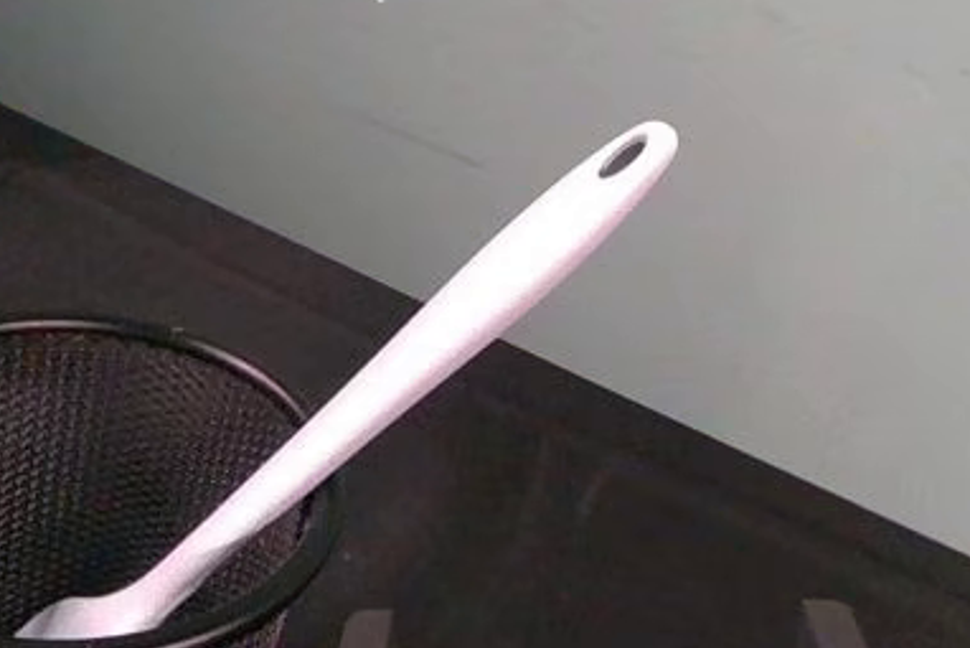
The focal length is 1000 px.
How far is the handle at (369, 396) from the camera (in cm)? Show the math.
Real size: about 12.8 cm
Edge pixels: (137, 600), (674, 130)
Size in pixels = sqrt((674 - 137)^2 + (600 - 130)^2) = 714 px
Depth = focal length * real size / size in pixels = 1000 * 12.8 / 714 = 17.9 cm
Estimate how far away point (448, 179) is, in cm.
77.0
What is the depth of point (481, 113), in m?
0.742
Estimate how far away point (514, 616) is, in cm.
31.9
